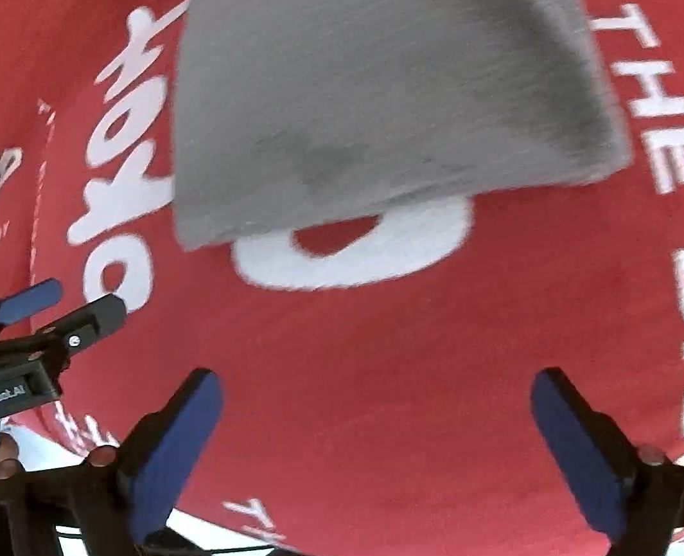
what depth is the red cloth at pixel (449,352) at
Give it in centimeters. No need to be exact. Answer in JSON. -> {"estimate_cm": 15}
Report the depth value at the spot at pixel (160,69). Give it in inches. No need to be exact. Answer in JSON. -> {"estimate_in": 11}
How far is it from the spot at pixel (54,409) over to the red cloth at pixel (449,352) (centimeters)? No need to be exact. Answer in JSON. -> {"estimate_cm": 48}
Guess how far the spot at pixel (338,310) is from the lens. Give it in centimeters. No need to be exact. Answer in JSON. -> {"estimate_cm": 18}
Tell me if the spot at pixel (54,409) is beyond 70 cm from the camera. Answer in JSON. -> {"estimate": false}
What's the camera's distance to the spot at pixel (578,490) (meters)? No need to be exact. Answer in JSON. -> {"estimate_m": 0.07}
